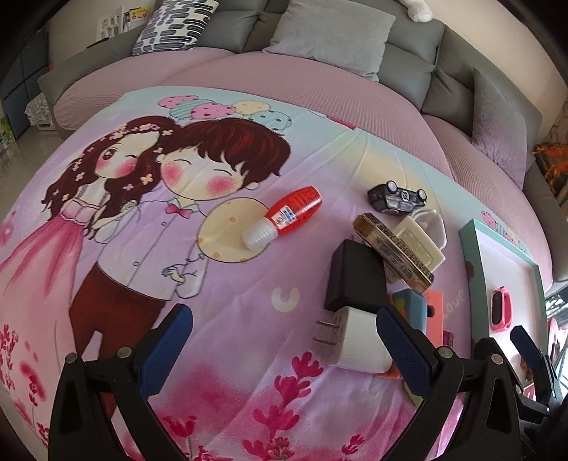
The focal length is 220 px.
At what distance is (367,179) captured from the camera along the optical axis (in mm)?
236

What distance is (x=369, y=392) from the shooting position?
12.7 cm

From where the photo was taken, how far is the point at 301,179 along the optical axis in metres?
0.214

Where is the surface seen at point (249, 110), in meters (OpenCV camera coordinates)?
(-0.050, -0.196, 0.273)

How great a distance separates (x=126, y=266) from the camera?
0.143 meters

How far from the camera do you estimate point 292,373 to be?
0.424 feet

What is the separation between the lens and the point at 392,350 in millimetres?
89

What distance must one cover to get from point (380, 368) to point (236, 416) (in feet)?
0.330

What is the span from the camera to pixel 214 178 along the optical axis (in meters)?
0.198

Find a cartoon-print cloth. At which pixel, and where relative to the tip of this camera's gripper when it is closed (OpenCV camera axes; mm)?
(149, 198), offset (-128, -79, 48)

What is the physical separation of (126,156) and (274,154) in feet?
0.580

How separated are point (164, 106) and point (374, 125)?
14.77 inches

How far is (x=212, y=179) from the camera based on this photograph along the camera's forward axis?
0.197 metres

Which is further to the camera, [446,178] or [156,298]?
[446,178]

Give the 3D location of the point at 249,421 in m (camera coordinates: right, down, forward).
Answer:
(-0.022, 0.116, 0.106)

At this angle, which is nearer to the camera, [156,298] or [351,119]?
[156,298]

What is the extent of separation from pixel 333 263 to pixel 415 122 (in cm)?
51.2
